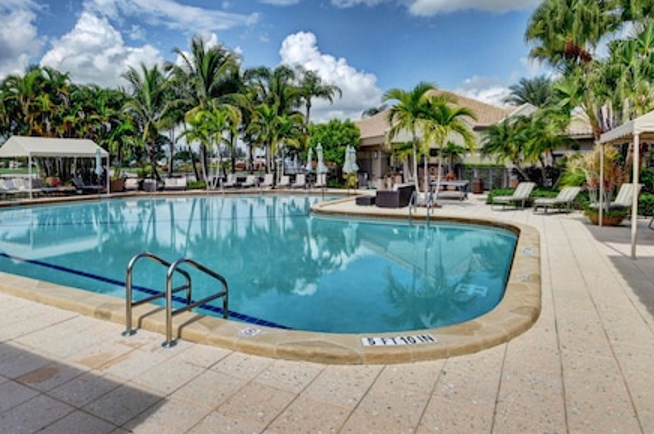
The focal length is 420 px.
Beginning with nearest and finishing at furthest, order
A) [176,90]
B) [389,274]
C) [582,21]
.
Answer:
[389,274]
[582,21]
[176,90]

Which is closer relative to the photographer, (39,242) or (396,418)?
(396,418)

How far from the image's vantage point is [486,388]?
2.98 metres

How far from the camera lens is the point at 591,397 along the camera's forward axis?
2.89 metres

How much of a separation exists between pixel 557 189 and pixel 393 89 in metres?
7.91

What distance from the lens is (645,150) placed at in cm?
1546

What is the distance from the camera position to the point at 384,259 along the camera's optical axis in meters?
8.68

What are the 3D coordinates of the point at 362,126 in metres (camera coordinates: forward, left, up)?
(30.53, -2.51, 6.69)

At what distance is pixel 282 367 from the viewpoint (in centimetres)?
326

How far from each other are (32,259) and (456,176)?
1934 centimetres

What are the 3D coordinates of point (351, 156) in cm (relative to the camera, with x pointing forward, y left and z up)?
(1964, -111, 288)

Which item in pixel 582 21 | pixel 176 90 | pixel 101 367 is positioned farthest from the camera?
pixel 176 90

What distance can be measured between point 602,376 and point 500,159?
16.5 m

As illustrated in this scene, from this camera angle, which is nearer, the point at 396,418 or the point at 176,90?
the point at 396,418

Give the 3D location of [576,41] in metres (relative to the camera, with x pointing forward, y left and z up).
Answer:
(16.40, -9.70, 6.90)

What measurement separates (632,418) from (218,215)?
13121 millimetres

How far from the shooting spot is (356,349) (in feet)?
11.1

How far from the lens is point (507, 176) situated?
69.0 feet

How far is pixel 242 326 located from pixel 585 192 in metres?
14.8

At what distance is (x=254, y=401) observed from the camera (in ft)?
9.04

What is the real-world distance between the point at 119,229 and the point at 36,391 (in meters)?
9.97

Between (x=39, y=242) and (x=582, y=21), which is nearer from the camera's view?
(x=39, y=242)

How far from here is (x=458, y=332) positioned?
147 inches
